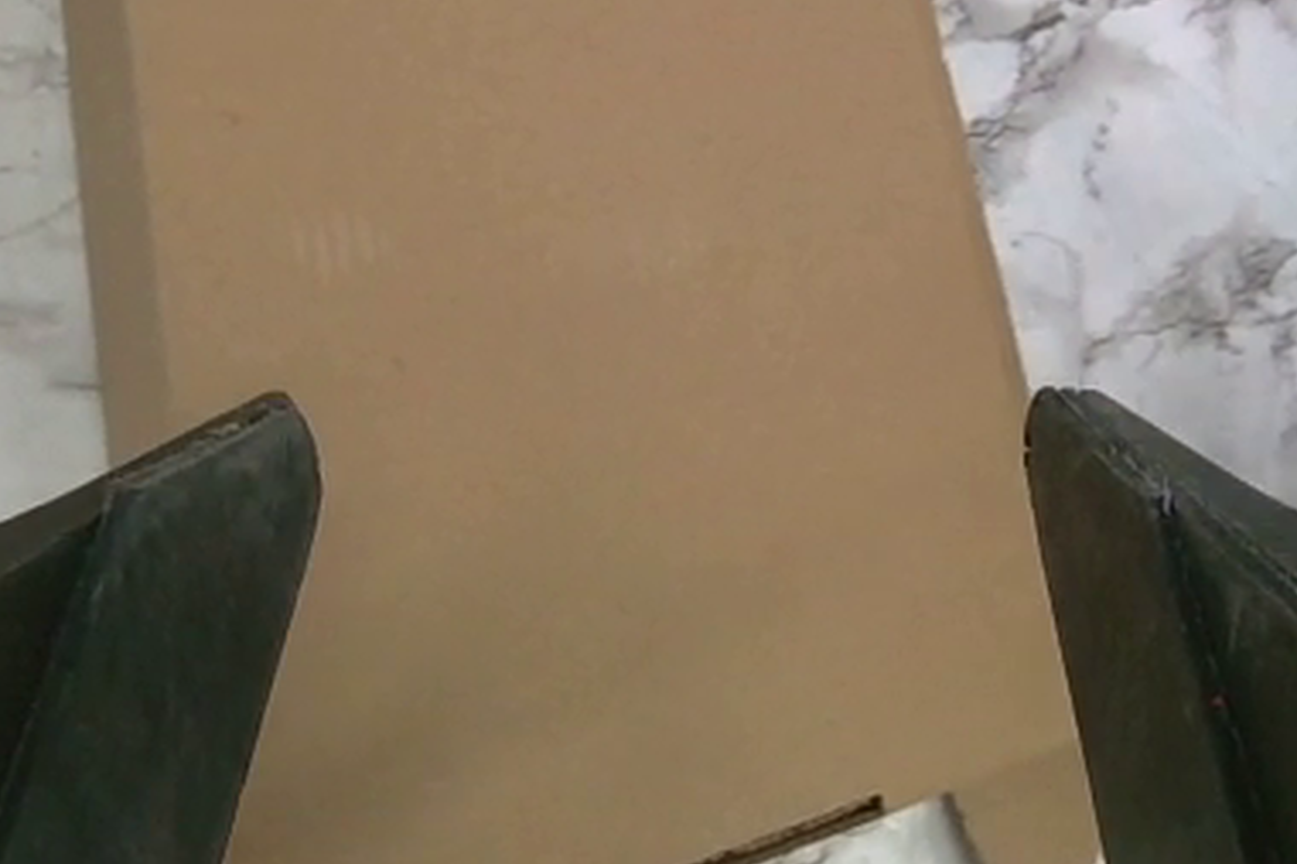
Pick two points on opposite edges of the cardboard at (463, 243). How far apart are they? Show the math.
True size ≈ 19.0 cm
Endpoints: (92, 298), (967, 170)
Size in pixels = √((967 - 92)² + (298 - 170)²) = 884 px
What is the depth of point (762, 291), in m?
0.276
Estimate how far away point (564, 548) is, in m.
0.236
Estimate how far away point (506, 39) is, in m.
0.259
